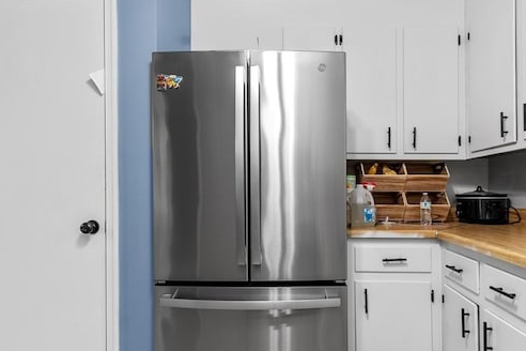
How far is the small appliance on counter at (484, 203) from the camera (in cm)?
230.1
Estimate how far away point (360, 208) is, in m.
2.326
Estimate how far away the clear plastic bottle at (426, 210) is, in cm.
245.7
